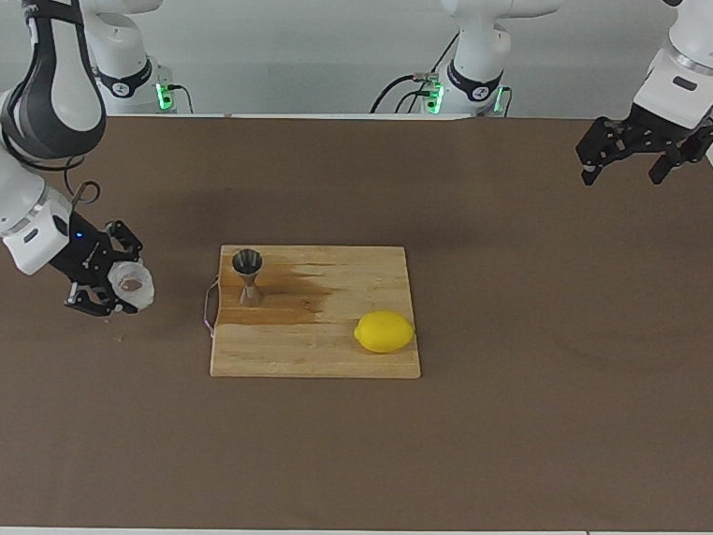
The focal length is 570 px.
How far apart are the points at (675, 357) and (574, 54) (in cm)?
127.8
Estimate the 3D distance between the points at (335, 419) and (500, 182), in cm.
58.1
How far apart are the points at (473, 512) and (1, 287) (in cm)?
83.2
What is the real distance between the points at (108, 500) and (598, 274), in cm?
88.1
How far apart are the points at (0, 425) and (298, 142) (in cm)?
74.0
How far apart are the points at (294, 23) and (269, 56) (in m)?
0.152
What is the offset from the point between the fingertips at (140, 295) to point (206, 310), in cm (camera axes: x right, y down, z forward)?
8.4, 3.8, 10.1
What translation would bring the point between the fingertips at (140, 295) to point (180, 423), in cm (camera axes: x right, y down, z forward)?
6.0, 19.1, -0.3
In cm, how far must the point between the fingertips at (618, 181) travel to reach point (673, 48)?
21.6
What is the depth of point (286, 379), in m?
0.901
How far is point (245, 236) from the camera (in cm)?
106.7
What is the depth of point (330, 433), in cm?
85.7
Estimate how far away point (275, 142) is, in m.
1.206
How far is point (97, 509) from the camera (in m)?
0.791
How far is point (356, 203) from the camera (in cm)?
111.4
